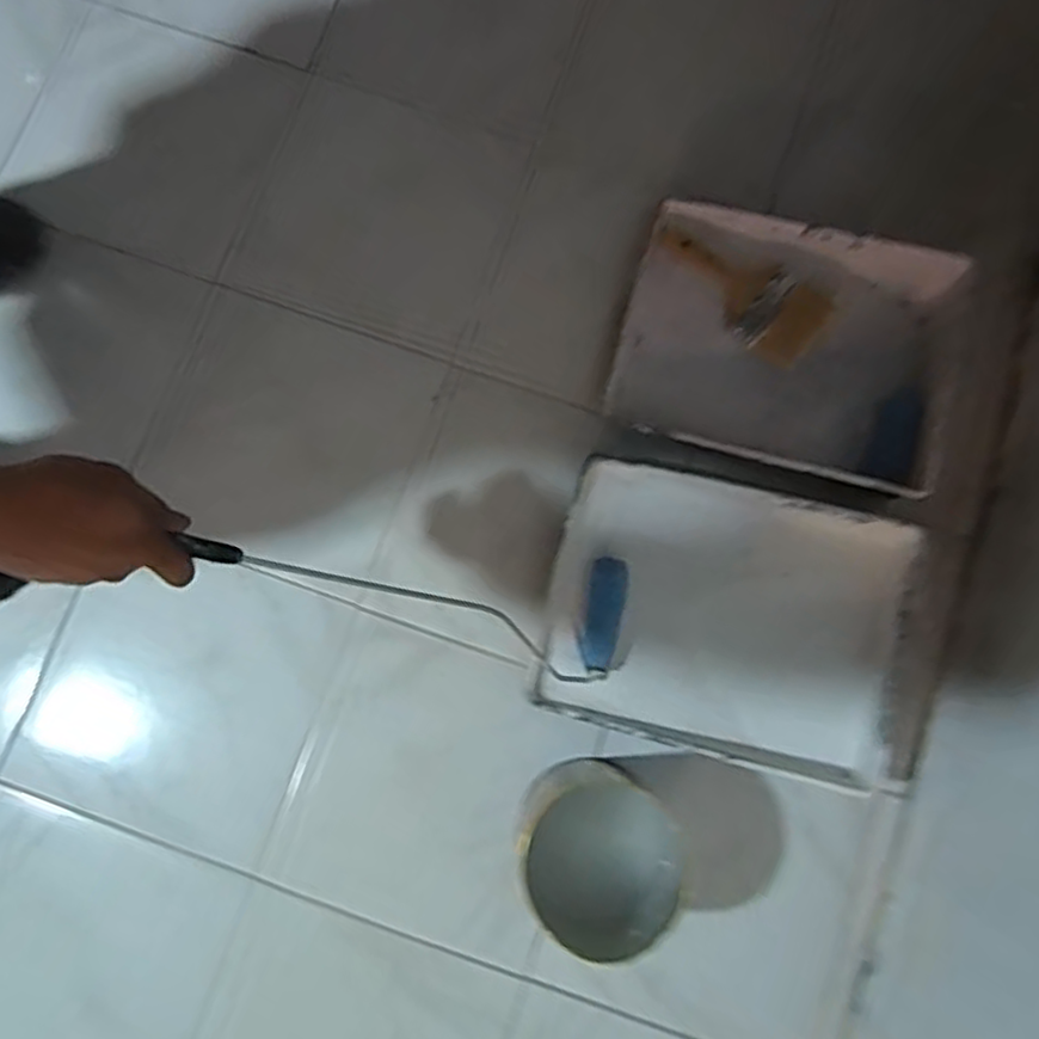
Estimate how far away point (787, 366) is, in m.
0.898
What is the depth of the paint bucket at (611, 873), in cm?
79.8
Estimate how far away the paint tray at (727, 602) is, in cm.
87.0
